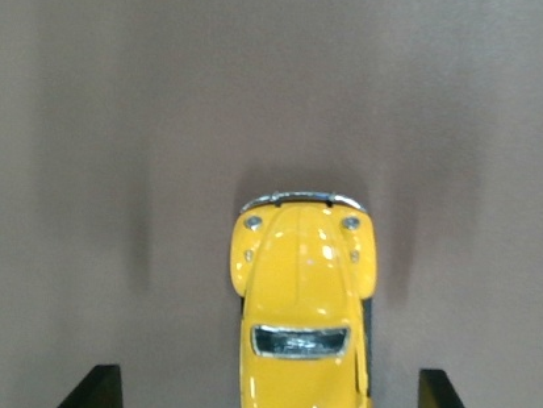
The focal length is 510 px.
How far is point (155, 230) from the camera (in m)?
0.181
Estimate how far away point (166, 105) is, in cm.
17.4
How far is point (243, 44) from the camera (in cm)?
17.0
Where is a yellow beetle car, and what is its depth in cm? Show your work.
Location: (303, 265)
Opposite edges: (241, 349), (370, 349)
Size in pixels = 370 - 241 = 129 px
Physical size ≈ 3.8 cm
Distance from the camera = focal length * physical size / size in pixels = 510 * 3.8 / 129 = 15.0 cm
